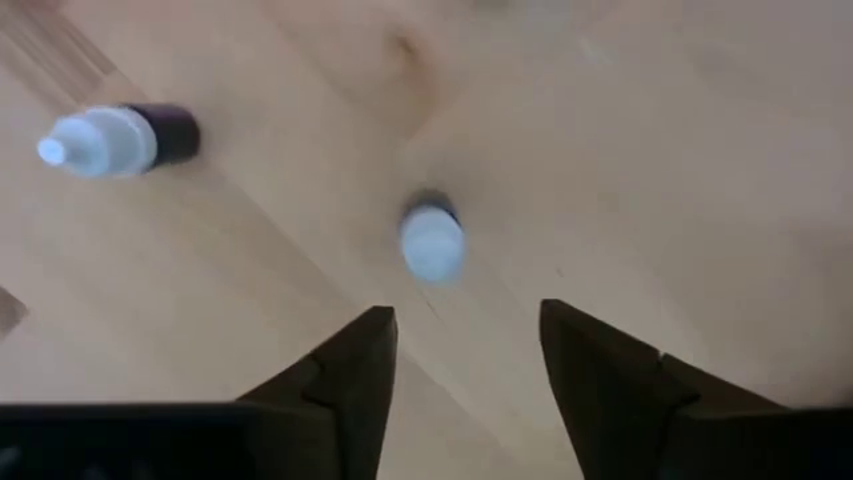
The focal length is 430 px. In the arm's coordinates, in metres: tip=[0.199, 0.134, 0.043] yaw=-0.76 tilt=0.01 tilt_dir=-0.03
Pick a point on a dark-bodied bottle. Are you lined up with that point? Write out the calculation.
Dark-bodied bottle: at (117, 139)
Where the gripper would land: (457, 245)
Gap right in the picture ≈ -0.091 m
Gap up in the picture ≈ 0.042 m
Picture right, in the arm's axes = (cos(yaw), sin(yaw)) = (cos(-0.76), sin(-0.76)) = (0.725, -0.689)
Picture up, in the arm's axes = (-sin(yaw), cos(yaw)) = (0.689, 0.725)
Move = gap right × picture right + gap up × picture up = -0.091 × (0.725, -0.689) + 0.042 × (0.689, 0.725) = (-0.037, 0.093) m
Target = tip + move = (0.199, 0.134) + (-0.037, 0.093) = (0.162, 0.227) m
Distance to move = √((-0.037)² + 0.093²) = 0.100 m
Lined up (within 0.02 m)? 0.100 ≥ 0.02, so no
